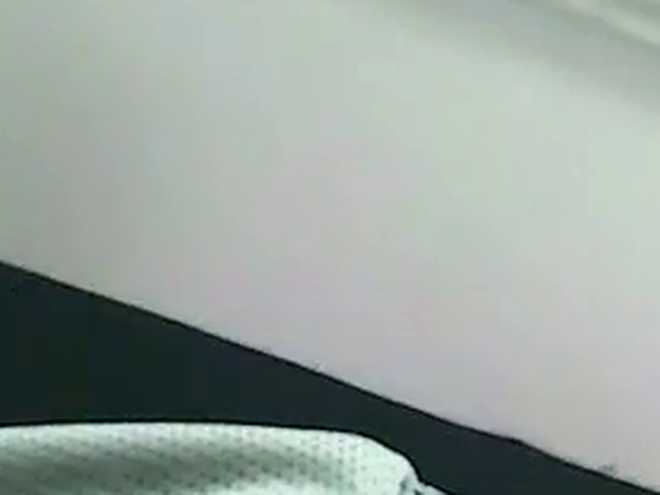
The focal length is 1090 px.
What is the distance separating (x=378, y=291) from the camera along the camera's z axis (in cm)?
50.6

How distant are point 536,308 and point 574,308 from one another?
0.017 m

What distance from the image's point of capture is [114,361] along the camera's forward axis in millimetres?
540

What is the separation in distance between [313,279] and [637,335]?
15.1cm

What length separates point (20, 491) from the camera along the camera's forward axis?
4.99 inches

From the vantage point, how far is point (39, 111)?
484mm

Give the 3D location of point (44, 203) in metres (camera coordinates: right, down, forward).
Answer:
(-0.131, -0.020, 0.518)

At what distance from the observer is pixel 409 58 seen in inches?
16.32

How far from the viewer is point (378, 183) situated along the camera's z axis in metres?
0.464

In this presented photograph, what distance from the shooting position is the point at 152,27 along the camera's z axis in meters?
0.436

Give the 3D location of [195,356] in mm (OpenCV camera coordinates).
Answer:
(-68, 55, 555)

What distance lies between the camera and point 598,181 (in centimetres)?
43.3

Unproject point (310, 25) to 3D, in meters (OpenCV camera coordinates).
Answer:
(-0.007, -0.082, 0.414)

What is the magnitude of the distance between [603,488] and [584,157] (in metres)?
0.208

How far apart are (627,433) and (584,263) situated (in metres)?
0.108

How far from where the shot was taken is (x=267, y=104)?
0.449 meters

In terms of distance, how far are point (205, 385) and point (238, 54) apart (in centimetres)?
18.0

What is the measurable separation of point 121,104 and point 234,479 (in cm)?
36.3
